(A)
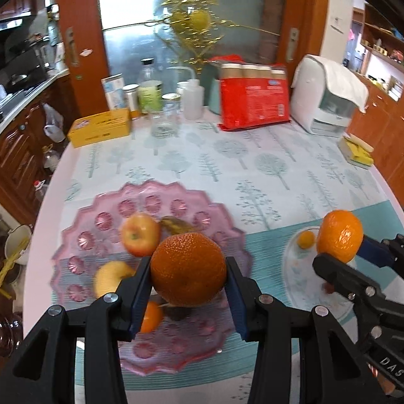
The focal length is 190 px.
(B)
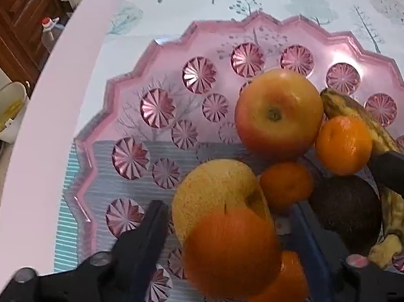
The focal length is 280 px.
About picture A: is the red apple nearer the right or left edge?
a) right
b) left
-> b
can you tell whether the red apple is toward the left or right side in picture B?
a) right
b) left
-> a
